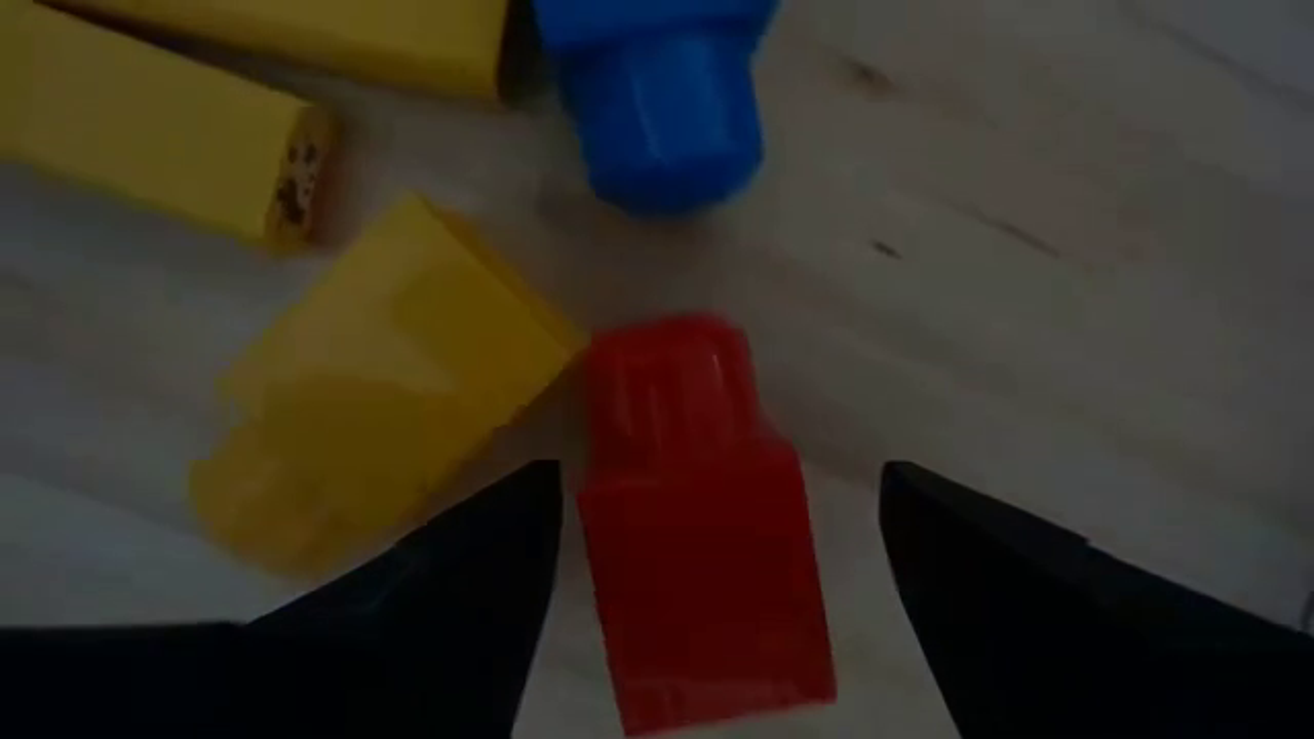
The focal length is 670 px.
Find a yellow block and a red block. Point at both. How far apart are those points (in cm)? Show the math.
Yellow block: at (126, 120), depth ≈ 10.0 cm
Red block: at (690, 499), depth ≈ 8.7 cm
Difference in the image plane ≈ 10.1 cm
Depth difference = 10.0 - 8.7 = 1.3 cm
Total distance = √(difference in the image plane² + depth difference²) = √(10.1² + 1.3²) = 10.2 cm
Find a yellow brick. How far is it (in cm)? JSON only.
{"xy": [421, 44], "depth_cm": 9.9}
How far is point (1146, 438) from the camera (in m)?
0.128
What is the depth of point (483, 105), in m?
0.115
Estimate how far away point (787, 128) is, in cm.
11.9
